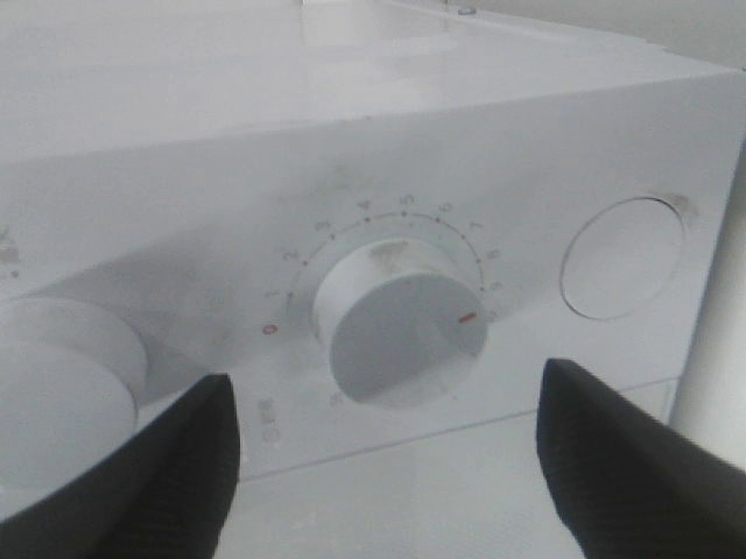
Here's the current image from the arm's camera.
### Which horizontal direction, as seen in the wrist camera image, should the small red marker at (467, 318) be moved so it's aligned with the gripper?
left

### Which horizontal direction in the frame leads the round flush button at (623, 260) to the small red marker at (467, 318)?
left

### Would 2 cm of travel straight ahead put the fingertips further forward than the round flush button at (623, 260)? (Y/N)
N

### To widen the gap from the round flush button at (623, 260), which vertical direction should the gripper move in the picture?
down

